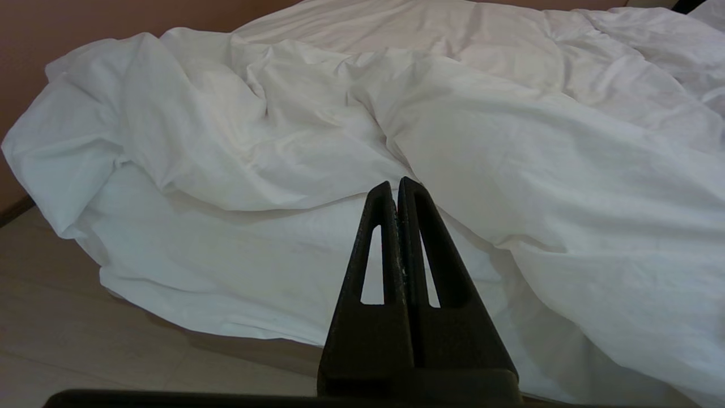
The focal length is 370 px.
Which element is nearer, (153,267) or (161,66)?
(161,66)

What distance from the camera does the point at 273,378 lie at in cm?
90.3

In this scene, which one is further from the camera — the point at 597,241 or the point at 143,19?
the point at 143,19

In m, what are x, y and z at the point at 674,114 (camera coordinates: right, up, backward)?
(0.645, 0.196, -0.762)

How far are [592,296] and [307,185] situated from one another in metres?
0.370

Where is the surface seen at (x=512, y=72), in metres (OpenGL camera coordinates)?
(0.382, 0.350, -0.949)

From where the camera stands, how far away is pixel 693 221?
39.9 cm

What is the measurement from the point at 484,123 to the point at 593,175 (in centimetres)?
13.6

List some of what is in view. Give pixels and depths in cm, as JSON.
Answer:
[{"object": "rumpled duvet", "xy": [510, 148], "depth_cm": 43.8}]

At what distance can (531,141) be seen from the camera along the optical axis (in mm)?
435

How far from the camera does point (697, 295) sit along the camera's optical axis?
0.394m

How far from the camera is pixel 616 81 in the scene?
0.939m

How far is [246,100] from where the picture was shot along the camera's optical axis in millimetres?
544

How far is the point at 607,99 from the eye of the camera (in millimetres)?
849

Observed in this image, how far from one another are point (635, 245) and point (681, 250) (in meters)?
0.047

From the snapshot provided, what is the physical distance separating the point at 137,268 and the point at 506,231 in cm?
63.2

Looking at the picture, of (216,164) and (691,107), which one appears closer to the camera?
(216,164)

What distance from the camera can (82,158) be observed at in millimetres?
578
